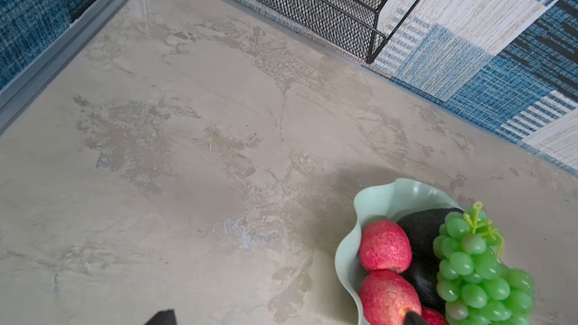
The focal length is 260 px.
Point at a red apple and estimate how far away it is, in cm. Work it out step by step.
Position in the image: (389, 296)
Endpoints: (368, 321), (406, 281)
Apparent size = √((406 - 368)² + (321 - 281)²) = 55 px
Real size ≈ 5.6 cm
Distance = focal length · real size / apparent size = 260 · 5.6 / 55 = 26.5 cm
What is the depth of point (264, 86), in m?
0.402
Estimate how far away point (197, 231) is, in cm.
28.2
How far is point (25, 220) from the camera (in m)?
0.238
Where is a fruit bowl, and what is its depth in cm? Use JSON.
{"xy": [389, 201], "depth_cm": 31.1}
